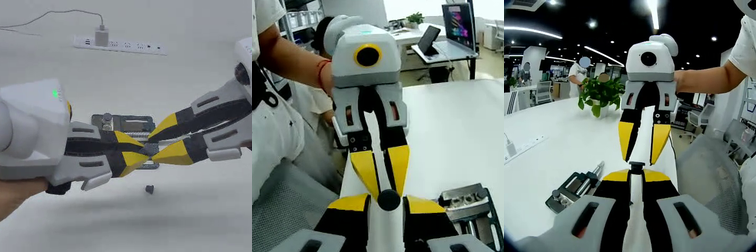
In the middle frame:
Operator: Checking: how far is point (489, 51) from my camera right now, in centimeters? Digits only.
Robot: 308.2
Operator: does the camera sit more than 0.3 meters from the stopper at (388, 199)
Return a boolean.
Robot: false
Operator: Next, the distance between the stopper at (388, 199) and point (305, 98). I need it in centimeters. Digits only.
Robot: 80.2
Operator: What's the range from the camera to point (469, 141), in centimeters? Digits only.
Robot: 38.4
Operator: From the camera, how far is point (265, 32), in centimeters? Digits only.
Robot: 25.0
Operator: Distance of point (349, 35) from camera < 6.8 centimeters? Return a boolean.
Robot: false
